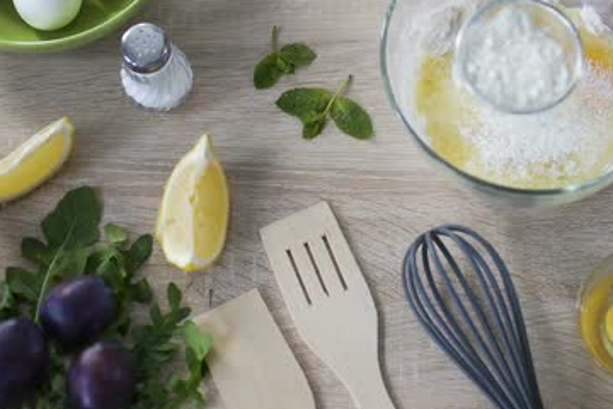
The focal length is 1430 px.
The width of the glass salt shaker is 1.8 inches.
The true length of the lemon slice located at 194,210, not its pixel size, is 3.5 inches.
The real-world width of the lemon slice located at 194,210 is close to 1.7 inches.
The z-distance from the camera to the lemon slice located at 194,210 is 36.6 inches.
